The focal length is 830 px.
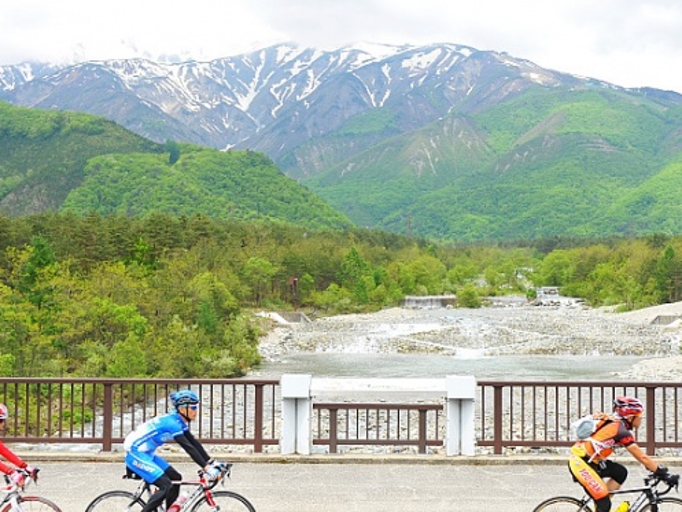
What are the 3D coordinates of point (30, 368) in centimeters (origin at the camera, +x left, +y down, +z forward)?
(1309, 476, 3555)

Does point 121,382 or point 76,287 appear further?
point 76,287

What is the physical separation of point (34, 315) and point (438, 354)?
93.5 ft

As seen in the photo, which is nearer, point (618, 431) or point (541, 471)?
point (618, 431)

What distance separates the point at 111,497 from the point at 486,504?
4.30m

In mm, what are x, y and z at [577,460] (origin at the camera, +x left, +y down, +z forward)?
(-2167, 1878, 7533)

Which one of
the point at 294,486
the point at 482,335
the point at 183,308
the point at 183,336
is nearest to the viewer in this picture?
the point at 294,486

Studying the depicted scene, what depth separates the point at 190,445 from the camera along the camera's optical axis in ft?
26.2

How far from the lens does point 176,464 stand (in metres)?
12.3

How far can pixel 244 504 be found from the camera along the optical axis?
802 centimetres

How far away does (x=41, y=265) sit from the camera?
52.0m

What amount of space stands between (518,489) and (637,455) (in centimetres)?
347

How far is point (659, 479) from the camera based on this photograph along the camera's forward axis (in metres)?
7.52

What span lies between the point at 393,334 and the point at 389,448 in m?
50.4

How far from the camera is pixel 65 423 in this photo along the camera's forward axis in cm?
2989

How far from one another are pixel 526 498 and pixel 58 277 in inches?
1475

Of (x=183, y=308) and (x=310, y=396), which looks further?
(x=183, y=308)

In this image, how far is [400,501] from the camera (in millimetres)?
9891

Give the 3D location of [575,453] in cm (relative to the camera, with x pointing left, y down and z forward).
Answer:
(-216, 182, 756)

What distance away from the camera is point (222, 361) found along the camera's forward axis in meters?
46.8

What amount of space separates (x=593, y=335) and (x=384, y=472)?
61407mm

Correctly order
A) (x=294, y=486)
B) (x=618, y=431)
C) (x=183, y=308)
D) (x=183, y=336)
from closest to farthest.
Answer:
(x=618, y=431) → (x=294, y=486) → (x=183, y=336) → (x=183, y=308)

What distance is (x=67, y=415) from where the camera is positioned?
29641 millimetres
